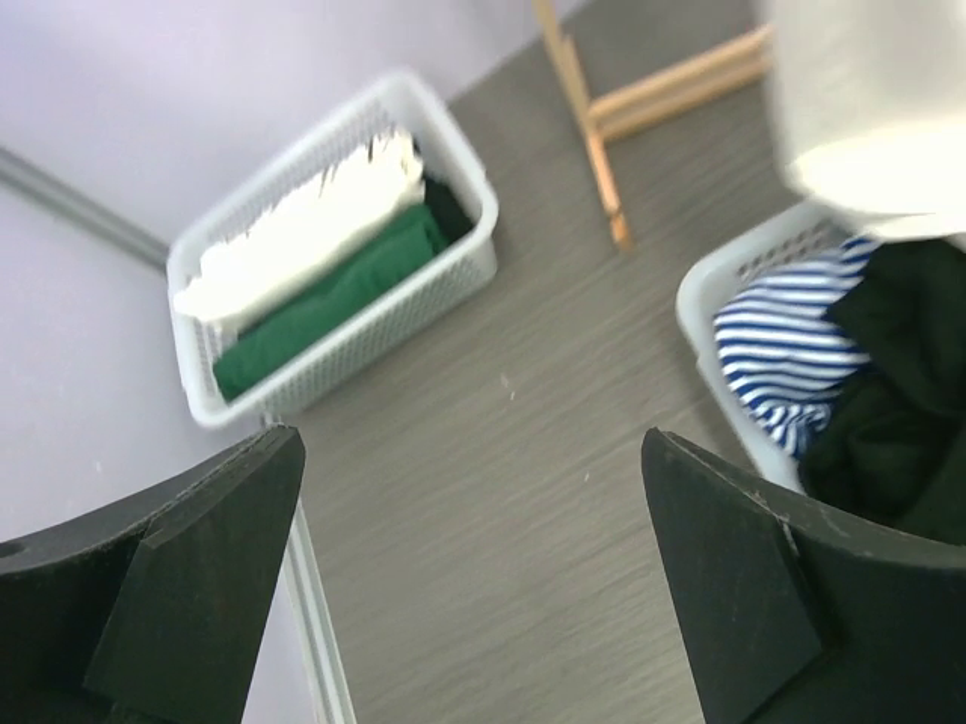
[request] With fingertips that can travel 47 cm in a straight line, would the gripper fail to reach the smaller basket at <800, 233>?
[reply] nope
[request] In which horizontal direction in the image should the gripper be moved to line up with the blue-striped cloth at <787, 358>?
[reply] right
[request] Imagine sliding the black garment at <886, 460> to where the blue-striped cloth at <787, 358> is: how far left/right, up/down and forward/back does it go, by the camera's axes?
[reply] left 3.1 cm; up 5.1 cm; forward 3.7 cm
